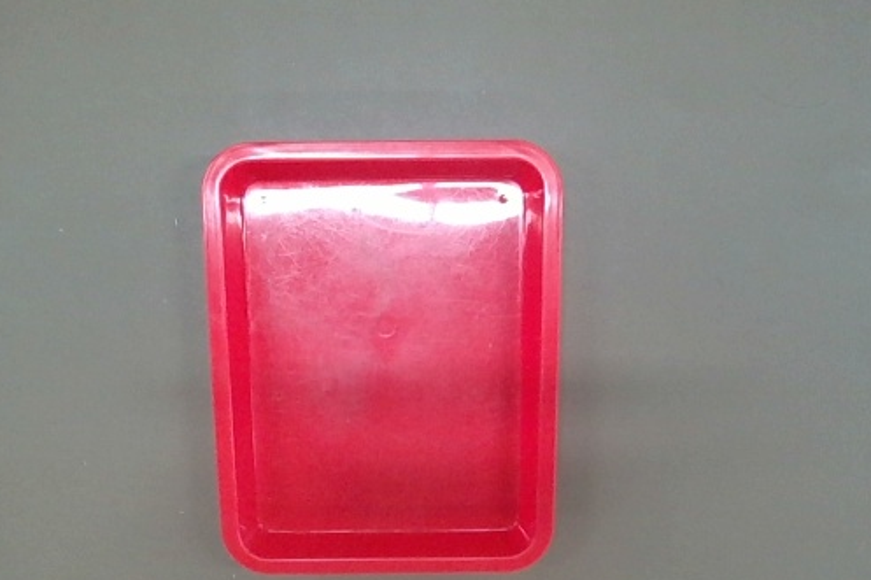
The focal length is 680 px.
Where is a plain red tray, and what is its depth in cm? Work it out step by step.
Pixel: (382, 358)
Opposite edges: (381, 143), (386, 572)
Apparent size = √((386 - 381)² + (572 - 143)²) = 429 px
Real size ≈ 33.3 cm
Distance from the camera = focal length × real size / apparent size = 680 × 33.3 / 429 = 52.8 cm
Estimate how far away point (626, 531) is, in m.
0.57
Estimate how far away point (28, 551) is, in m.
0.57
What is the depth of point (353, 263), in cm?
53.3
